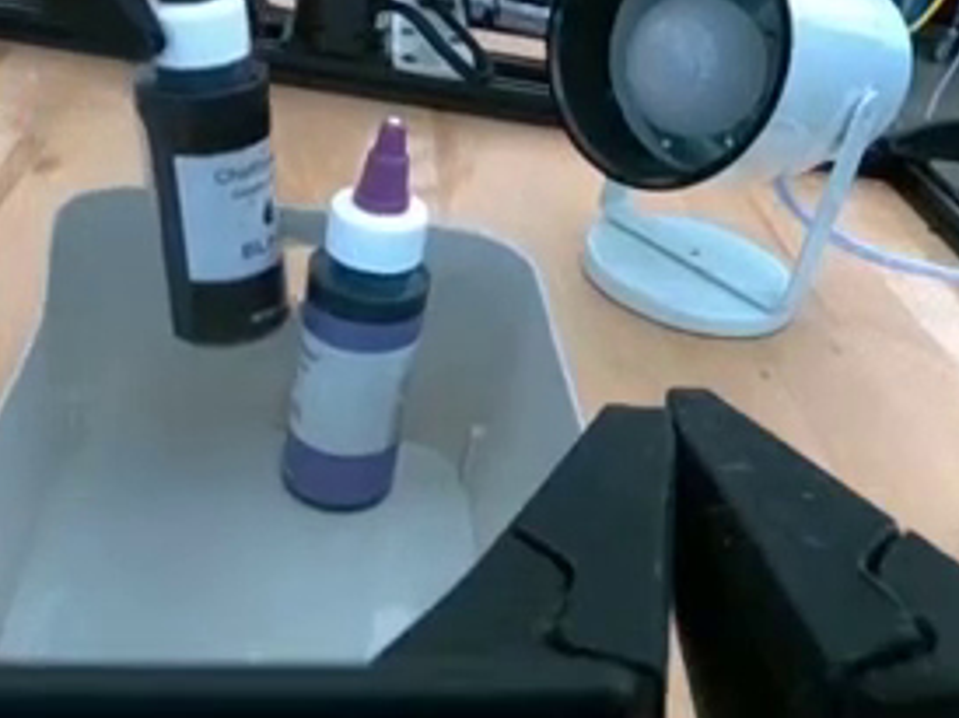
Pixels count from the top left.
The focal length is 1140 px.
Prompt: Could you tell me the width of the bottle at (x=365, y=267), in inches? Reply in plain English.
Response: Maybe 1.3 in.

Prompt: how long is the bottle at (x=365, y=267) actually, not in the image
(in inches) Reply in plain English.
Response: Somewhere around 4.7 in.

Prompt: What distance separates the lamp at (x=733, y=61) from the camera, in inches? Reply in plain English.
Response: Close to 17.8 in.

